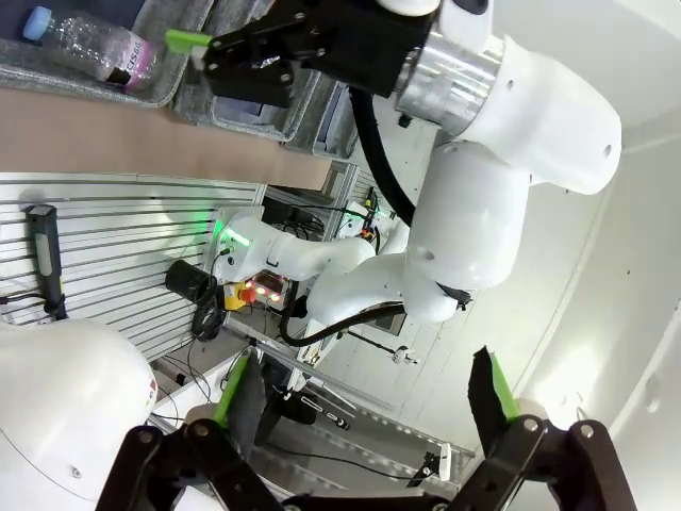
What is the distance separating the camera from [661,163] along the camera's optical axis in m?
2.148

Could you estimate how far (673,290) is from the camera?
1678 mm

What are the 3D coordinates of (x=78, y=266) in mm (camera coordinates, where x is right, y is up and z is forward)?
(-477, -10, 582)

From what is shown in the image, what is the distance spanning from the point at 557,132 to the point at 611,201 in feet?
12.130

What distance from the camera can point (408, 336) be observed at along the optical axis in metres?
3.968

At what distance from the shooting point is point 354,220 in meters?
2.129

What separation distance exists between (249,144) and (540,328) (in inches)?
146.55

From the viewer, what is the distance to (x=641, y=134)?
2.593 metres

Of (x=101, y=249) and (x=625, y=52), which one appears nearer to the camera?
(x=101, y=249)

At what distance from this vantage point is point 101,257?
63.1 cm

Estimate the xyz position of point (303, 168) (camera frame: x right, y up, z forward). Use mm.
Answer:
(-105, 244, 1001)

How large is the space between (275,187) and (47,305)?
1.769 m

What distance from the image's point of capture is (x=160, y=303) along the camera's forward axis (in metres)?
0.866

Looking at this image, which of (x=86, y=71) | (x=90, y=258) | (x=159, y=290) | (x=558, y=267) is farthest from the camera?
(x=558, y=267)

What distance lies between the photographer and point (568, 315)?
10.752 ft

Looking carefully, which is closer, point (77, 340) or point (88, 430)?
point (88, 430)

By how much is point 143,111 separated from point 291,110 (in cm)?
32.0

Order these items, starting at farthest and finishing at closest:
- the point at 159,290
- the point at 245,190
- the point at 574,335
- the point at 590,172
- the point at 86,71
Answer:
1. the point at 574,335
2. the point at 245,190
3. the point at 159,290
4. the point at 86,71
5. the point at 590,172

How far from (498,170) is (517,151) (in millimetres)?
26

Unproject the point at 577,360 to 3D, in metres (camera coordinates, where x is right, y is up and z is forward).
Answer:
(1.927, -0.821, 2.718)

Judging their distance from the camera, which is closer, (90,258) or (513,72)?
(513,72)

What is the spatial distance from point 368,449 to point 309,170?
3.514 meters

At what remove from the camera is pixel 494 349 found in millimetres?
3741
